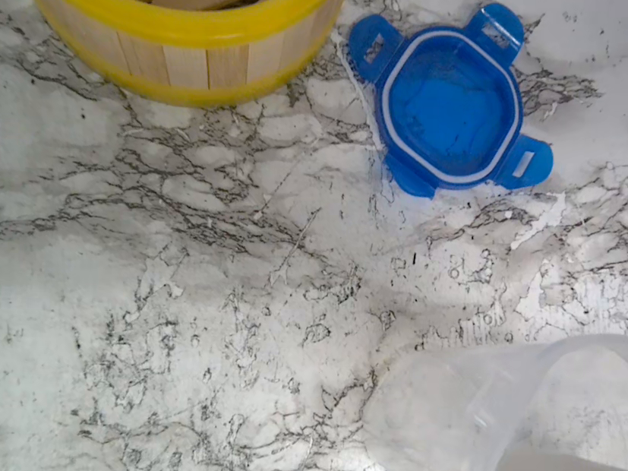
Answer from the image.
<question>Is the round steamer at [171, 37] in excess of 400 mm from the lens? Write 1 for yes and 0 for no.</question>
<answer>0</answer>
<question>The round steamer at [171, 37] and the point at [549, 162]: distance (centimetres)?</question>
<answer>20.3</answer>
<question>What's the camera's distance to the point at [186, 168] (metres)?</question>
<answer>0.256</answer>
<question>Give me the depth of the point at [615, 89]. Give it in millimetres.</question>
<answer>311</answer>
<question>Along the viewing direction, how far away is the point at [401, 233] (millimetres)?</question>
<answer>271</answer>
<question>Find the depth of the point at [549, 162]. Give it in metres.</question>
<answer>0.282</answer>
